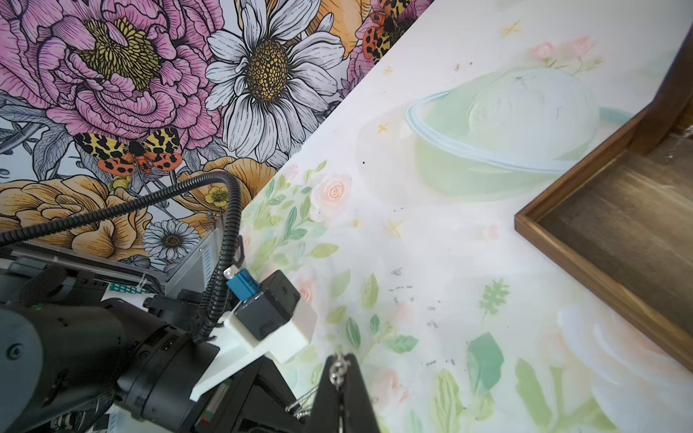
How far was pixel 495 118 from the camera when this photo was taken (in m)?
0.321

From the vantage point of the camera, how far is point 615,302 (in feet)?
0.624

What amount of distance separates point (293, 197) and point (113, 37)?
35.4 centimetres

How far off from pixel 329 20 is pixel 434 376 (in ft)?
1.909

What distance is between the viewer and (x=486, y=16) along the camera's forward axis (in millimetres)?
396

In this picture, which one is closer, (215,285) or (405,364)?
(215,285)

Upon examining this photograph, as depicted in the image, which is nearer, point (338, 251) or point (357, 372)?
point (357, 372)

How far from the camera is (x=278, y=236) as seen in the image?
47.5 centimetres

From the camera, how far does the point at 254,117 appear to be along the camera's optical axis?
0.525m

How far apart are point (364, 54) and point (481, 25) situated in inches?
9.30

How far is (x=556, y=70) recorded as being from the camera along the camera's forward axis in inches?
11.88

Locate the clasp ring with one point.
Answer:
[339, 369]

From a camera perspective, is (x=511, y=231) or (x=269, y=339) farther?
(x=511, y=231)

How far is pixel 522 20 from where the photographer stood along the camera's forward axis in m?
0.356

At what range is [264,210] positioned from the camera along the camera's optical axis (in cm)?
53.5

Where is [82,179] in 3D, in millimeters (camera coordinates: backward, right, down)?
(-461, -492, -85)

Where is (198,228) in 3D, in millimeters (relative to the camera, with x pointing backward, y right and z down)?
(-630, -369, 5)

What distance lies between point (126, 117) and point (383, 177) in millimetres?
471
